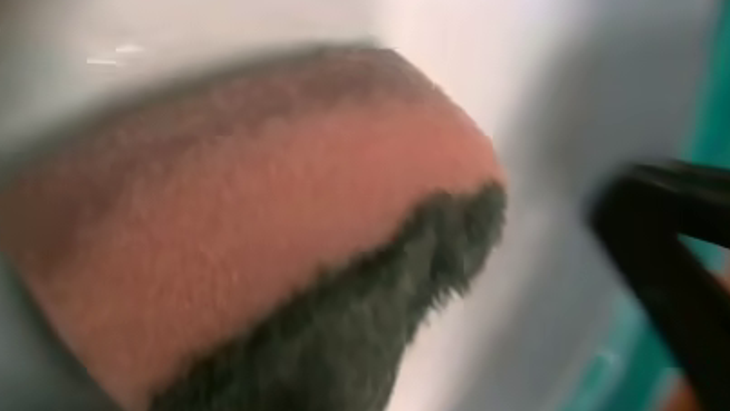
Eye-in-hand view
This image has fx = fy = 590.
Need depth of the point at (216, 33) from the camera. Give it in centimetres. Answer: About 7.4 cm.
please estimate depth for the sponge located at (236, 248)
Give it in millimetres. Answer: About 73 mm.
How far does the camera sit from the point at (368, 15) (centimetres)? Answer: About 8.7 cm.
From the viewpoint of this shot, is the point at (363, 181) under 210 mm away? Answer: Yes.
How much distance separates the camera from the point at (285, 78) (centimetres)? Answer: About 8.0 cm.
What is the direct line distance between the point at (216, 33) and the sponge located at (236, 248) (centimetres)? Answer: About 2.7 cm.
